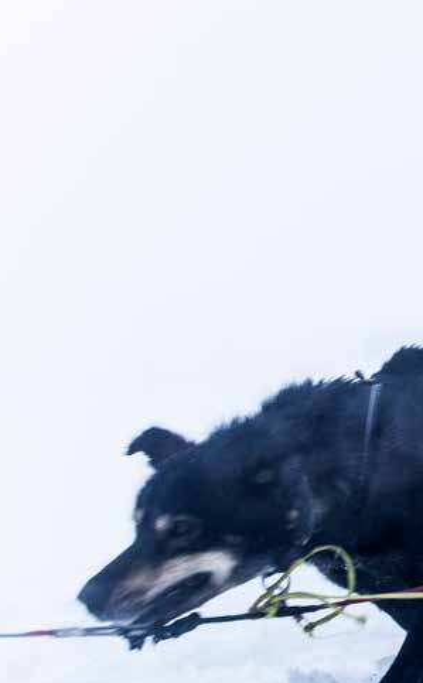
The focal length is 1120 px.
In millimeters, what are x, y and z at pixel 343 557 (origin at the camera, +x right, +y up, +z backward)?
(439, -721, -3723)

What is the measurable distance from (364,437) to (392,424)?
11 centimetres

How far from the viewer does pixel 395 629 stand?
16.7 feet

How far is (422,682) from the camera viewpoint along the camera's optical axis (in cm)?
350

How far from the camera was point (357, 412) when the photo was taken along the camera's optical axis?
391 centimetres

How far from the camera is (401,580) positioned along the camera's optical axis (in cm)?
368

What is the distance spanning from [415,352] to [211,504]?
1.05 metres

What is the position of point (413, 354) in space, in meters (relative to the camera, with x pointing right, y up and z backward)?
(0.74, -0.05, -4.17)

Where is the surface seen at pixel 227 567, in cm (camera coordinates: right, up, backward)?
(5, -74, -363)

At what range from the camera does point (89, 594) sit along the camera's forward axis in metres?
3.50

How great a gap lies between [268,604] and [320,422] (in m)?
0.65

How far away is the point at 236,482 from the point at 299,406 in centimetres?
45

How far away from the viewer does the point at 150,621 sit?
3.56 metres

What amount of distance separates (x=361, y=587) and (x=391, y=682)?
551 millimetres

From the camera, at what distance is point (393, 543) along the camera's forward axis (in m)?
3.67

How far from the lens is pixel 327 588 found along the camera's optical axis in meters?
5.97

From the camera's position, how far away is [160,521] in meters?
3.63

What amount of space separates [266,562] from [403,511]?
0.48 meters
